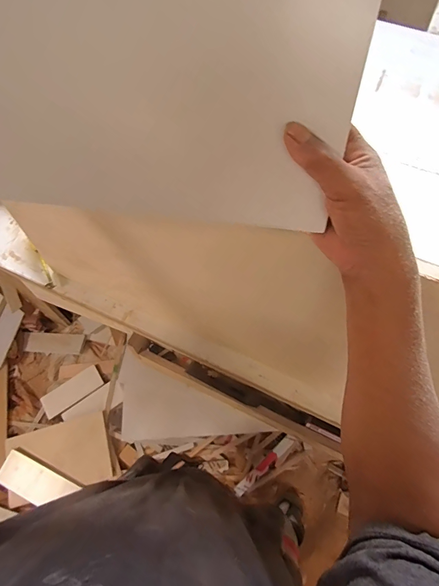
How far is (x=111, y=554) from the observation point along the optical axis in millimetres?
240

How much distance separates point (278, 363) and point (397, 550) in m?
0.374

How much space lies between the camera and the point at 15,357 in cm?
138.6

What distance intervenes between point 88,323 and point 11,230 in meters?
0.738

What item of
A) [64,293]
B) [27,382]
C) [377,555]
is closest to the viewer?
[377,555]

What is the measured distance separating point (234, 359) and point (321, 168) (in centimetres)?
44.3

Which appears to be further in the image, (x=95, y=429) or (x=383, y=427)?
(x=95, y=429)

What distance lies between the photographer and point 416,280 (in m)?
0.252

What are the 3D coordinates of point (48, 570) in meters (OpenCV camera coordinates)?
(-0.103, 0.166, 0.214)

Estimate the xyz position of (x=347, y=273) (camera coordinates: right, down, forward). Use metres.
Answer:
(0.102, -0.015, 0.282)

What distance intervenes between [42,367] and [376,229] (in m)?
1.440

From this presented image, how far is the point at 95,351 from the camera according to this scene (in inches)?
54.89

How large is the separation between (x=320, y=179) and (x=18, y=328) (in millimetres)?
1448

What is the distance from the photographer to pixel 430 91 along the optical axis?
0.959 meters

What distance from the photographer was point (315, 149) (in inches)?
9.20

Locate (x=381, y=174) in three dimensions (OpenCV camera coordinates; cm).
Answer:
(11.3, -8.3, 24.9)

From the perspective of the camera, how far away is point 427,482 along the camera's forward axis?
25.2 cm

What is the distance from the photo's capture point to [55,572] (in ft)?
0.696

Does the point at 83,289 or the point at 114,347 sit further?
the point at 114,347

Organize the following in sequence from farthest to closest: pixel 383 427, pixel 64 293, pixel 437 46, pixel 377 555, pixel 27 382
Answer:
pixel 27 382 > pixel 437 46 > pixel 64 293 > pixel 383 427 > pixel 377 555

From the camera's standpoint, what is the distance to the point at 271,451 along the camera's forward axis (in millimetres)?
1235

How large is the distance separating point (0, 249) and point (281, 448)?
41.12 inches
